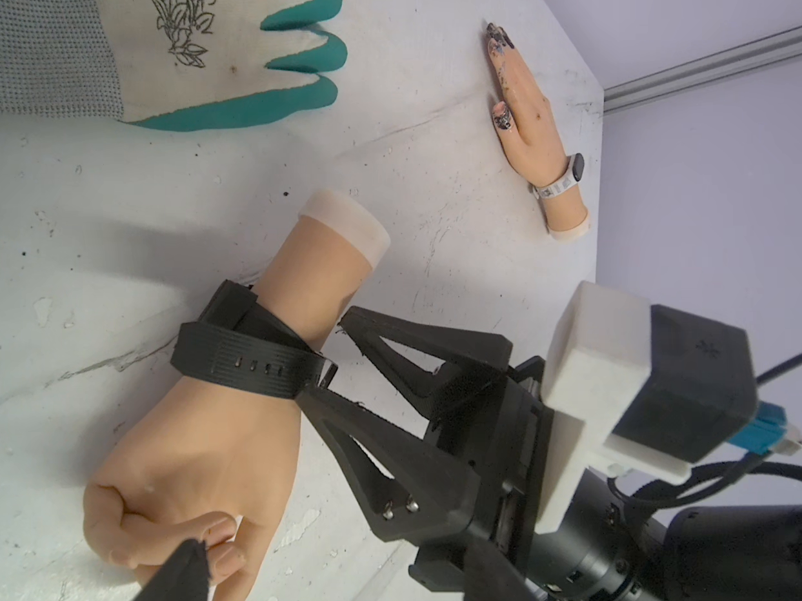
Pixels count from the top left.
- How far is the teal glove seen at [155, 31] from where the fingertips are?
- The fingertips are 230 mm from the teal glove.
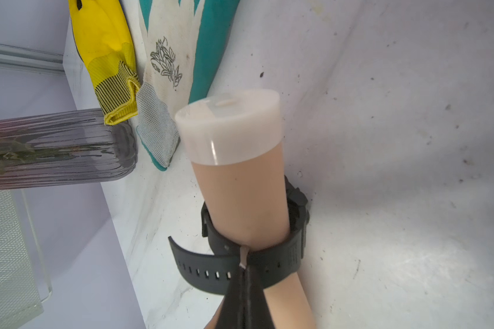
- How far is the yellow glove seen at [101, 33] from where the fingertips are?
- The fingertips are 335 mm from the yellow glove.
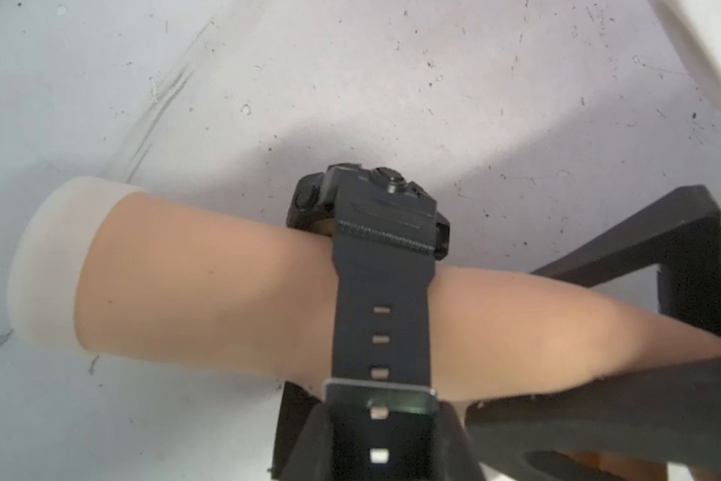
- How far is the watch from where the fingertips are?
- The fingertips are 46 mm from the watch.
